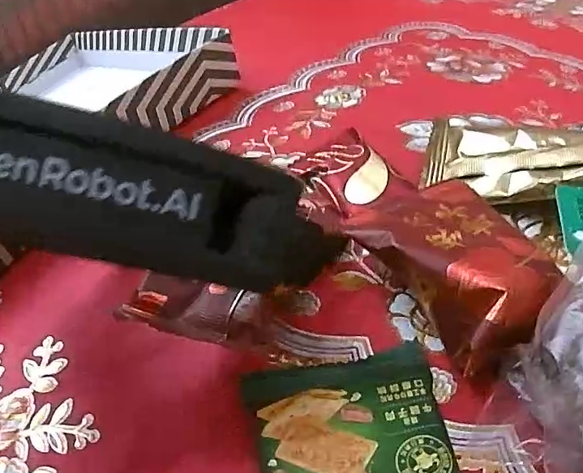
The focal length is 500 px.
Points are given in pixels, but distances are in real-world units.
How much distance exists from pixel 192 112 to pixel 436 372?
209 mm

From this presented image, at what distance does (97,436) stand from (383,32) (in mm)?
315

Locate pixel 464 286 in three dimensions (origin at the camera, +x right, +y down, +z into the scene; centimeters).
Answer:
(4.6, 1.3, 12.8)

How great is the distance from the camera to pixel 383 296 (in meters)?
0.159

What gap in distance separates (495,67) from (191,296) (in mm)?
233

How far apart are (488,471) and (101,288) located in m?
0.156

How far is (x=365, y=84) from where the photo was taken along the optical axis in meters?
0.275

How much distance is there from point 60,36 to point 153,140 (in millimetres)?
615

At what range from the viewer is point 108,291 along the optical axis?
18.9cm

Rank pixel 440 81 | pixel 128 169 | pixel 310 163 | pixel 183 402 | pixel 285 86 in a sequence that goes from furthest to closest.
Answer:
pixel 285 86 > pixel 440 81 > pixel 310 163 > pixel 183 402 > pixel 128 169

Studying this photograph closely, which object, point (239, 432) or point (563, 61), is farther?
point (563, 61)

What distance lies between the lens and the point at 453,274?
131 mm

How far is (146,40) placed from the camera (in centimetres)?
33.3

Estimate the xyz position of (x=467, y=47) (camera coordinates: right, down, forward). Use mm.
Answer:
(109, -131, 302)

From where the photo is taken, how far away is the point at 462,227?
14.8 cm

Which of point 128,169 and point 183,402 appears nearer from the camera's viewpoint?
point 128,169

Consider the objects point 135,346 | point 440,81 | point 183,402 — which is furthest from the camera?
point 440,81

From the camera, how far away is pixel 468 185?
0.561 ft

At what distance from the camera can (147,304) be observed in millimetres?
139

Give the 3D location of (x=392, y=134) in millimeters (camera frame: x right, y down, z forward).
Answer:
(45, -49, 229)

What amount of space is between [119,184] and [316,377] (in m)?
0.084

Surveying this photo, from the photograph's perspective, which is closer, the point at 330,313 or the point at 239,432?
the point at 239,432

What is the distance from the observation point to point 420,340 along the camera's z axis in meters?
0.143
